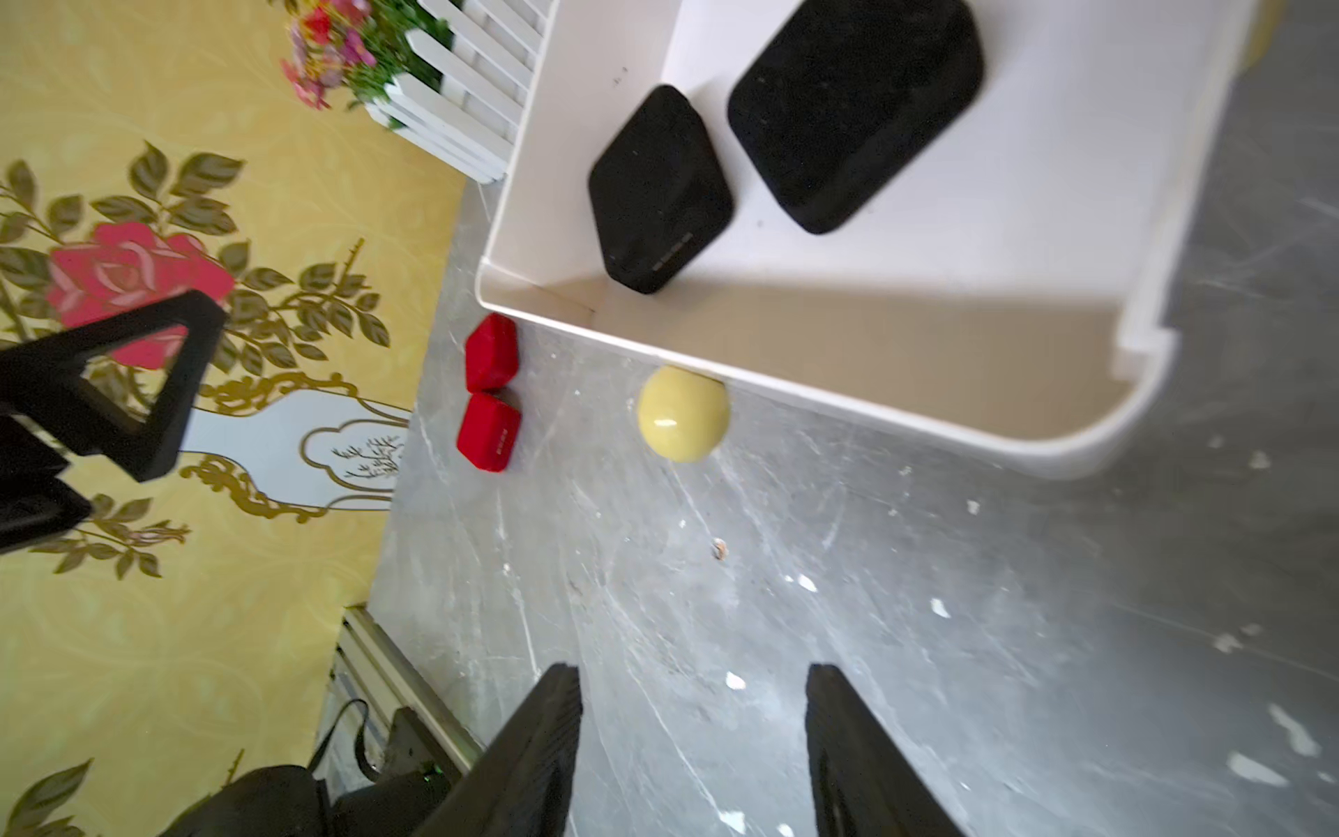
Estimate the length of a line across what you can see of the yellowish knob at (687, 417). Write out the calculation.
Real size ≈ 2.8 cm
Edges: (637, 401), (727, 431)
Size in pixels = √((727 - 637)² + (431 - 401)²) = 95 px
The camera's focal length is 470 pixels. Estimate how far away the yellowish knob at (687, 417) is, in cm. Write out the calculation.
Distance from the camera = focal length · real size / size in pixels = 470 · 2.8 / 95 = 13.9 cm
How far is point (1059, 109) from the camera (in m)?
0.11
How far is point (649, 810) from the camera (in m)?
0.24
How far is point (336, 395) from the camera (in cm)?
56.1
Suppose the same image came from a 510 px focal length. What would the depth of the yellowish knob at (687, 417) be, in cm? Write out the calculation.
Distance from the camera = focal length · real size / size in pixels = 510 · 2.8 / 95 = 15.0 cm
